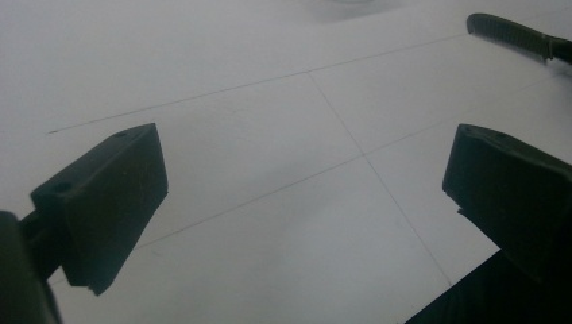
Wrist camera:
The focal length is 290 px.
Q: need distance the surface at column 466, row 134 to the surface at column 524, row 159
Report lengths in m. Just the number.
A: 0.018
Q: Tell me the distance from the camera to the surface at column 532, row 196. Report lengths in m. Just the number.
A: 0.069
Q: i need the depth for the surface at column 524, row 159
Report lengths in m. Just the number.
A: 0.070
